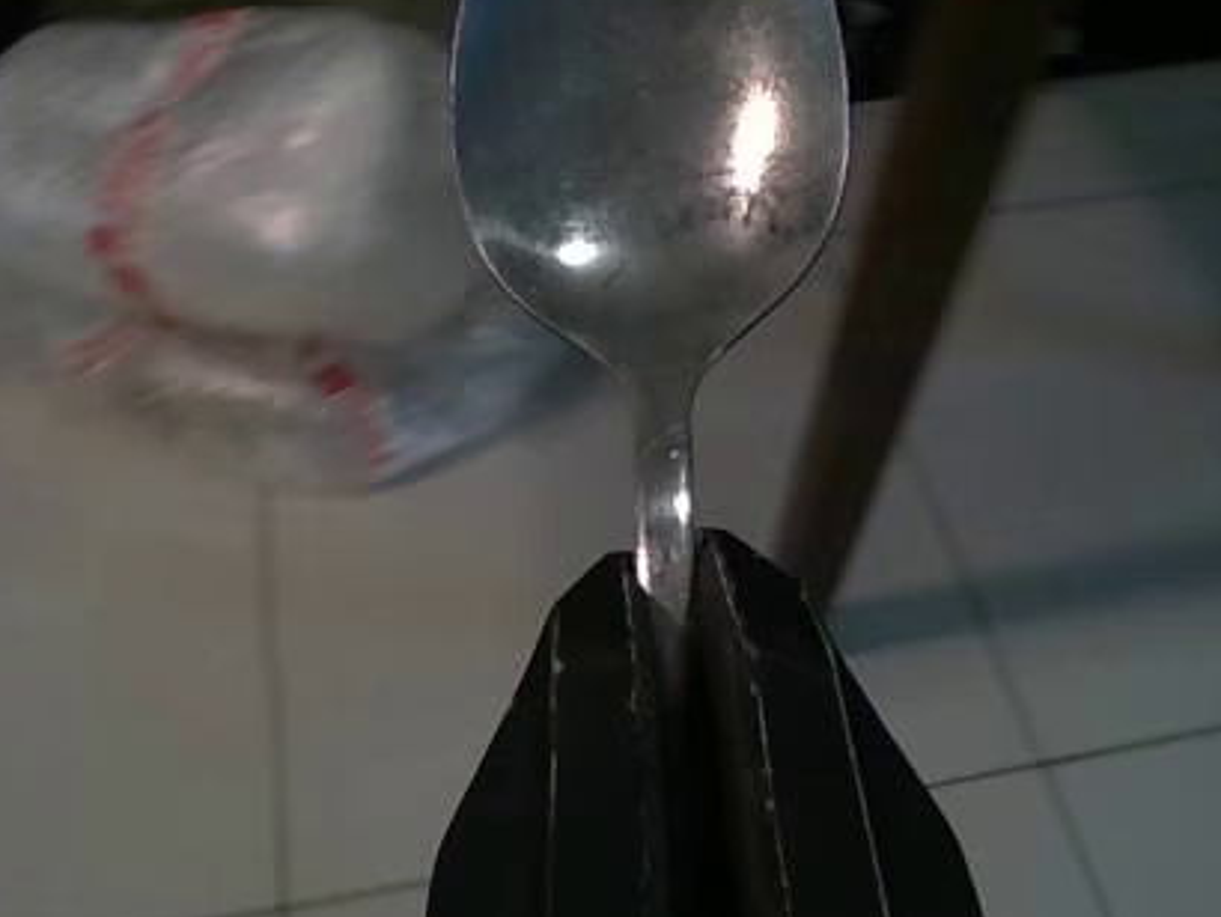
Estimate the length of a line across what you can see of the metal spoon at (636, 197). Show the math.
True size ≈ 4.0 cm
Edges: (466, 197), (838, 197)
Size in the image = 838 − 466 = 372 px
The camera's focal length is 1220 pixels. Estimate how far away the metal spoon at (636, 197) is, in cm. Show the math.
Depth = focal length × true size ÷ size in the image = 1220 × 4.0 ÷ 372 = 13.1 cm
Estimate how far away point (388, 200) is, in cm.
86.4
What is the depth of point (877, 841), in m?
0.072
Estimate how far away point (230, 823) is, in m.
0.864
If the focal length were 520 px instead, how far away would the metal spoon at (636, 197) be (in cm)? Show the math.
Depth = focal length × true size ÷ size in the image = 520 × 4.0 ÷ 372 = 5.6 cm
